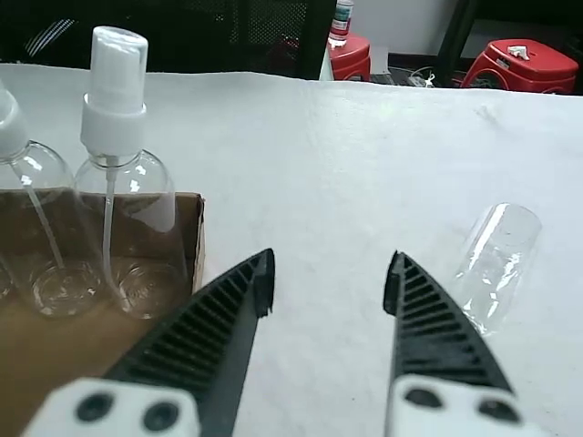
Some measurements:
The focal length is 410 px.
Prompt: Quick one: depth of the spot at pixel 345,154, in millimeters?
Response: 358 millimeters

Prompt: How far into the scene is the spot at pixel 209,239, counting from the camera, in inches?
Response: 10.7 inches

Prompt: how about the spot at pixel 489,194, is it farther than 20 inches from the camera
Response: nope

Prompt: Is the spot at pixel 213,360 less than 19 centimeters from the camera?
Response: yep

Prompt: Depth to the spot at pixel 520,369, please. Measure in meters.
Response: 0.231 meters

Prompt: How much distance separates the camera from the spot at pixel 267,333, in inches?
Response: 9.0 inches

